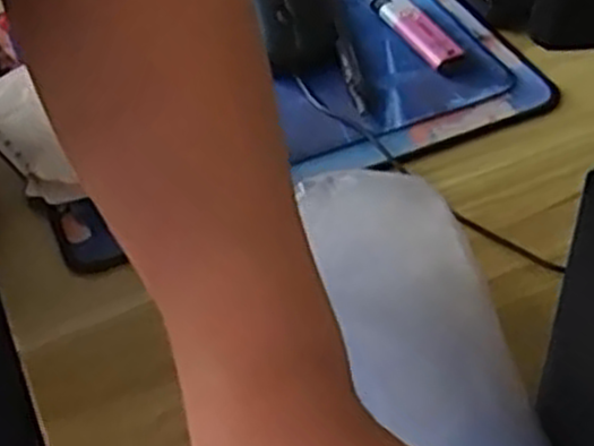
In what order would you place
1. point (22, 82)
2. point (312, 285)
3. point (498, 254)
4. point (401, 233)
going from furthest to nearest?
1. point (22, 82)
2. point (498, 254)
3. point (401, 233)
4. point (312, 285)

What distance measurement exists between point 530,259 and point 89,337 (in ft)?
0.682

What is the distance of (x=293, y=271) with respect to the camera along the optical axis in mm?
252

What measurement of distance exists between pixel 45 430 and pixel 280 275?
17.1 centimetres

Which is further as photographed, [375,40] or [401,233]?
[375,40]

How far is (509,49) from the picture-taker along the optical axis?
53.4 cm

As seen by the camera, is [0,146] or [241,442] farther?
[0,146]

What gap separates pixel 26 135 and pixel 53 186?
0.057 metres

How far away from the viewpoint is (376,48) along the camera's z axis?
54.5 cm

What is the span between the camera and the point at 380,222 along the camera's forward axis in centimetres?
37.0

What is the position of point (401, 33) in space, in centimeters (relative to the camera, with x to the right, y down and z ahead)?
(6.4, -11.6, 54.3)

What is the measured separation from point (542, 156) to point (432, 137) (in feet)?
0.195

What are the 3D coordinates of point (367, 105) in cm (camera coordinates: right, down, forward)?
(3.9, -6.5, 49.7)

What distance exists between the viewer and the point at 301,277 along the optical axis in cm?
25.2

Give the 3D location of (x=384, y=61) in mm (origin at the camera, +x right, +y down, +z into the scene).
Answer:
(52, -96, 533)

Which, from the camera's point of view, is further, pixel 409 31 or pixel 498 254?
pixel 409 31

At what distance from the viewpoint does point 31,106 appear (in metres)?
0.516

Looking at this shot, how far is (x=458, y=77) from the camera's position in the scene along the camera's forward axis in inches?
20.05

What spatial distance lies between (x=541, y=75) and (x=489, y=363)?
8.97 inches

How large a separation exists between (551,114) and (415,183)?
146 millimetres

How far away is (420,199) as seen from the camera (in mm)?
384

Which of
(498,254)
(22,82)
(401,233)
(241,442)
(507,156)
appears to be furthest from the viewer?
(22,82)

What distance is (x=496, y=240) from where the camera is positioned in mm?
432
